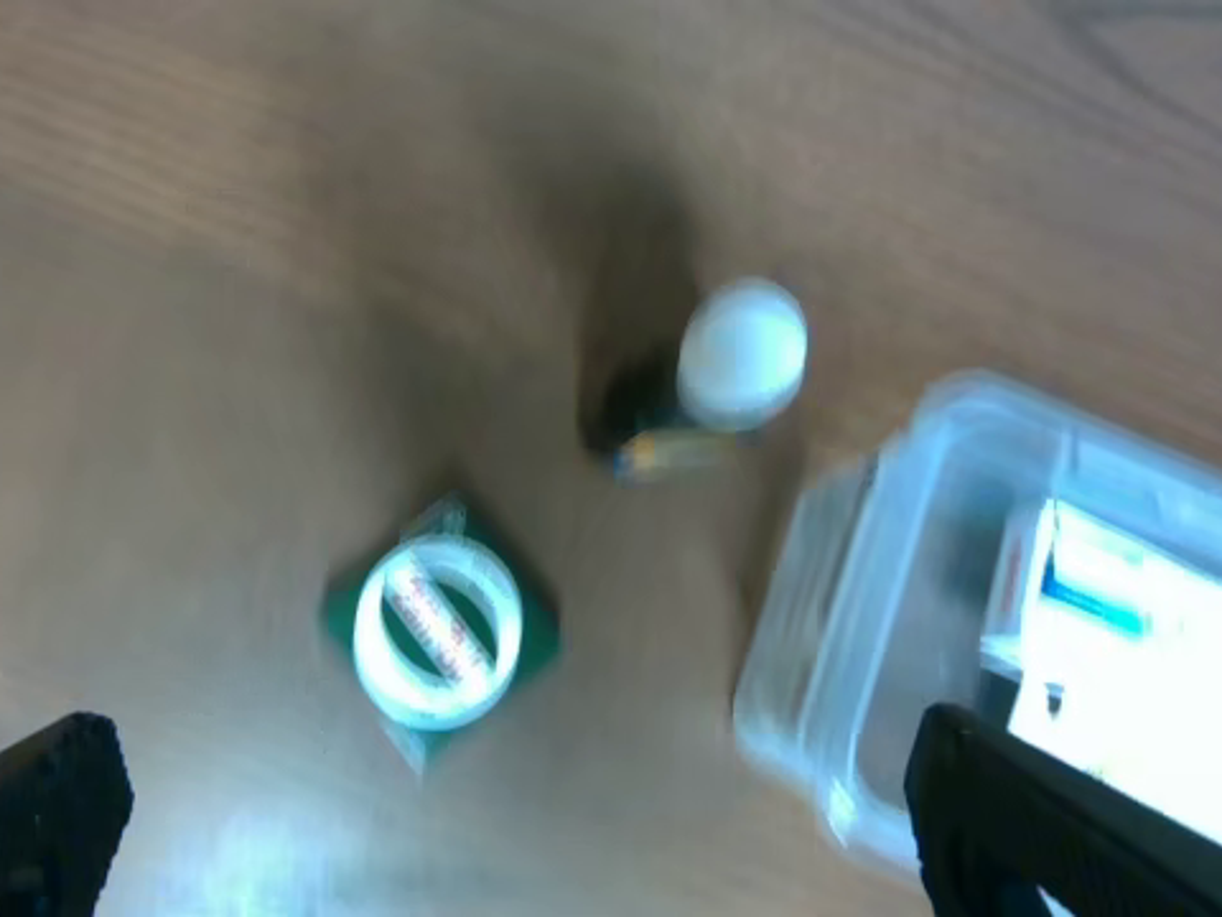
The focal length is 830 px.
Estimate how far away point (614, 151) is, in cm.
35.3
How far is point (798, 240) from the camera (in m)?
0.35
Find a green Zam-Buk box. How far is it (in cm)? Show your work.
Location: (444, 615)
Edge pixels: (362, 687), (516, 557)
Size in pixels = sqrt((516 - 362)^2 + (687 - 557)^2) = 202 px
Real size ≈ 7.5 cm
Distance = focal length * real size / size in pixels = 830 * 7.5 / 202 = 30.8 cm
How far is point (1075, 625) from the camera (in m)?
0.27
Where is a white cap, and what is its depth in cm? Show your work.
Location: (742, 355)
Edge pixels: (681, 355), (805, 355)
Size in pixels = 805 - 681 = 124 px
Real size ≈ 3.3 cm
Distance = focal length * real size / size in pixels = 830 * 3.3 / 124 = 22.1 cm
